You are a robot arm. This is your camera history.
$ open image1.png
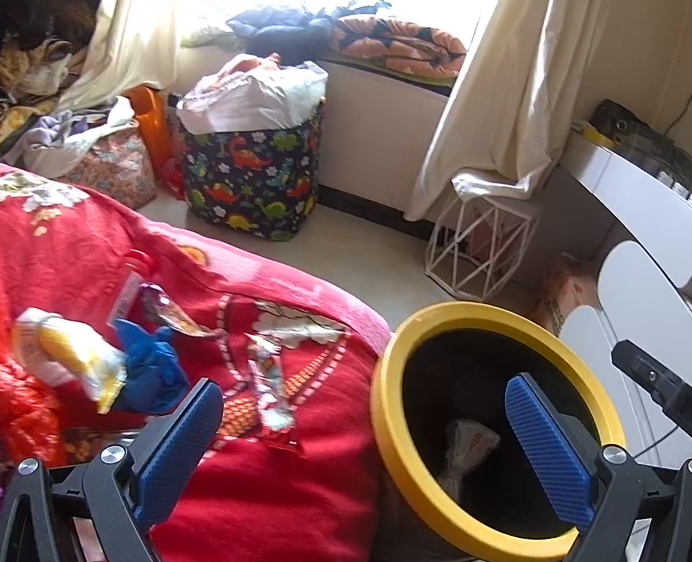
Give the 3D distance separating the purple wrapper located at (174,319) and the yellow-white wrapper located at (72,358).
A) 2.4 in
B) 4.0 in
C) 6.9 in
B)
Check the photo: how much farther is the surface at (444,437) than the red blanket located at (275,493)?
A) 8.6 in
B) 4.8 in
A)
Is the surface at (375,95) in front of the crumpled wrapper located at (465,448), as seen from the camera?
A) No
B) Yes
A)
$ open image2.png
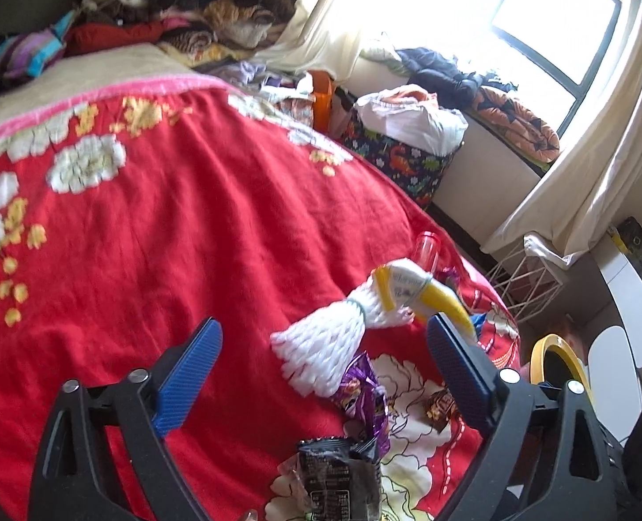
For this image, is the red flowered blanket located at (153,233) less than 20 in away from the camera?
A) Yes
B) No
A)
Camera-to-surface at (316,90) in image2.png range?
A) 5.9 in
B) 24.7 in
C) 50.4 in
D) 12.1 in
C)
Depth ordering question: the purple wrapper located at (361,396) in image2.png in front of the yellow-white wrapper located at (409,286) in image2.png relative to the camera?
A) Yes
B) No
A)
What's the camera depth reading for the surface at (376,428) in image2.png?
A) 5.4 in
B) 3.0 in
A)
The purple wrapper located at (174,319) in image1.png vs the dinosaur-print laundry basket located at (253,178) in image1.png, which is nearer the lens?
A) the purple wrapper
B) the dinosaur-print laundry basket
A)
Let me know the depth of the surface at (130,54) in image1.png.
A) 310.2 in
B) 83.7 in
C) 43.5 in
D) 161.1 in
C)
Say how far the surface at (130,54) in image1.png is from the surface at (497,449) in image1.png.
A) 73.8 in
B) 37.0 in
A)
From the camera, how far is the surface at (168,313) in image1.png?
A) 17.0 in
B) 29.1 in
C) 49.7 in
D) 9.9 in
D)
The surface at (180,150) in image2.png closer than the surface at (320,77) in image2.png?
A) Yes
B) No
A)
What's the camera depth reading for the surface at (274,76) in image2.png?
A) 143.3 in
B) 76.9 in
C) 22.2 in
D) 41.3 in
D)
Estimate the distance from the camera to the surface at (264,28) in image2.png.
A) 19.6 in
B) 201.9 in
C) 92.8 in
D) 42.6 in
D)
